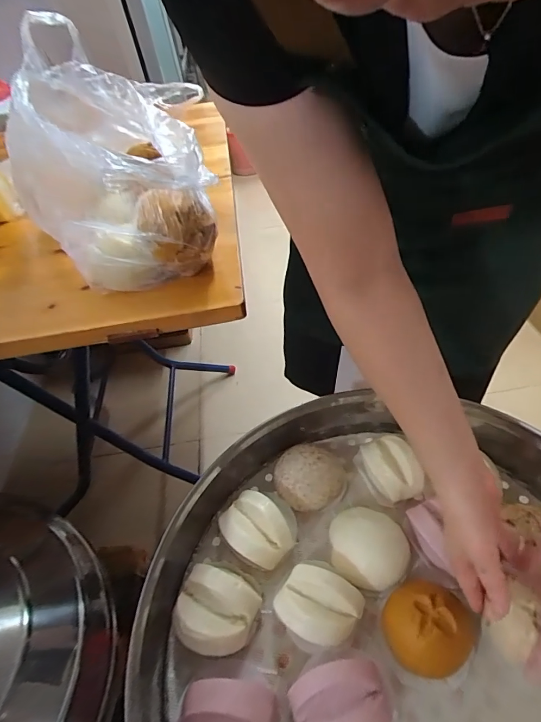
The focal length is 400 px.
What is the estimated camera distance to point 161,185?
0.343 meters

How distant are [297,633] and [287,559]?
90mm

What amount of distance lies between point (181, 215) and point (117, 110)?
0.705 ft

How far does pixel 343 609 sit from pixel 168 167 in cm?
45.8

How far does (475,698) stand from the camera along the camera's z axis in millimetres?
380

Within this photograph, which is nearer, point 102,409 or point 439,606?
point 439,606

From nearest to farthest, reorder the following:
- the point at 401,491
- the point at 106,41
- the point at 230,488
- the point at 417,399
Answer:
the point at 417,399
the point at 401,491
the point at 230,488
the point at 106,41

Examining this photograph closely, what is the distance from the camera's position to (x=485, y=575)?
330mm

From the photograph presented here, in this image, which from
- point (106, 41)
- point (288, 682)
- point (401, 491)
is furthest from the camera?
point (106, 41)

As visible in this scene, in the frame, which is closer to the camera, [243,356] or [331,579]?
[331,579]

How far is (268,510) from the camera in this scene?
1.546 ft

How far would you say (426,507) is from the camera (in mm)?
454

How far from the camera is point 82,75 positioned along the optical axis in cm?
47.8

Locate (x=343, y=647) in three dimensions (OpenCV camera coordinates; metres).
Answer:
(0.076, 0.297, 0.400)

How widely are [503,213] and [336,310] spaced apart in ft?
0.873

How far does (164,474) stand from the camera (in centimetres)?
114.5

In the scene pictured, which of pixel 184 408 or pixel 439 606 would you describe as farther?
pixel 184 408

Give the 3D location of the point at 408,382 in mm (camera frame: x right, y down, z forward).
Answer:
(125, 20, 346)

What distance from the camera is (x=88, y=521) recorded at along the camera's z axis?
3.089 feet

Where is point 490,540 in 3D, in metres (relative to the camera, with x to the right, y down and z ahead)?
(0.192, 0.156, 0.330)

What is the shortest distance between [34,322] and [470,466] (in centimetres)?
56.4

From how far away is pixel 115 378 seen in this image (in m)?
1.230

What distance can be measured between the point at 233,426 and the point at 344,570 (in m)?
0.881
